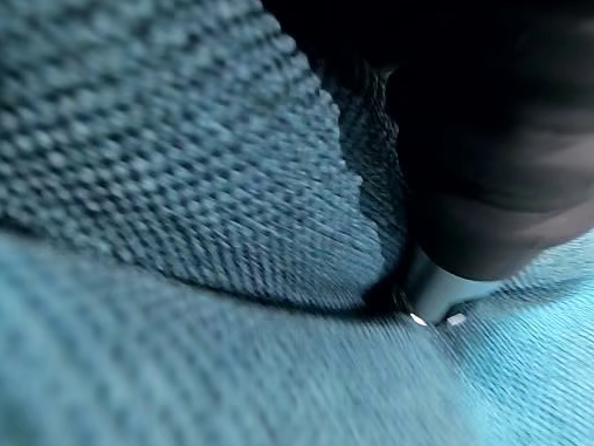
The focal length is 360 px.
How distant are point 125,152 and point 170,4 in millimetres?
20

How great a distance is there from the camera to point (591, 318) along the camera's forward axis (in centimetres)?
8.6

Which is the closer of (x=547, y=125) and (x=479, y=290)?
(x=547, y=125)

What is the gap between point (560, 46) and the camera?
0.046 meters

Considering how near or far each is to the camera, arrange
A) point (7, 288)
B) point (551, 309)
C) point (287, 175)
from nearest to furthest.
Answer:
point (7, 288)
point (287, 175)
point (551, 309)

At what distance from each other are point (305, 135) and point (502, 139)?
0.104ft

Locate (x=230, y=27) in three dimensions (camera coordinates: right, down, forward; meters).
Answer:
(-0.009, -0.027, 0.056)

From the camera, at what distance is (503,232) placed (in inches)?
2.44

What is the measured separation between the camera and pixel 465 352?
0.083m

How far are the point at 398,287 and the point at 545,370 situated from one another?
0.042 meters

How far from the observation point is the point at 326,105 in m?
0.066

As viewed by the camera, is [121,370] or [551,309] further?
[551,309]

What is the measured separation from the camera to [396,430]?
2.63 inches

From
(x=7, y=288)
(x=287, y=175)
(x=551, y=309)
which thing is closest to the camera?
(x=7, y=288)

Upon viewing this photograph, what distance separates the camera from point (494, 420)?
76mm

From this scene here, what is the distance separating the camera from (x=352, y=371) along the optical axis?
0.221 feet

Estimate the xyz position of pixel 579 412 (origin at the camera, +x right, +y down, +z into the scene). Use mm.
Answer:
(67, 45, 78)

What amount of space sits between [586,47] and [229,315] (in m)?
0.062

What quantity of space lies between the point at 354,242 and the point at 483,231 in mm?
23

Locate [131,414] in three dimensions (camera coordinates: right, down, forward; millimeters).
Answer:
(-20, 23, 44)

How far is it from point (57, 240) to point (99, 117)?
1.7cm

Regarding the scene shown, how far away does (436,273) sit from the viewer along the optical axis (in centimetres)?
7.1
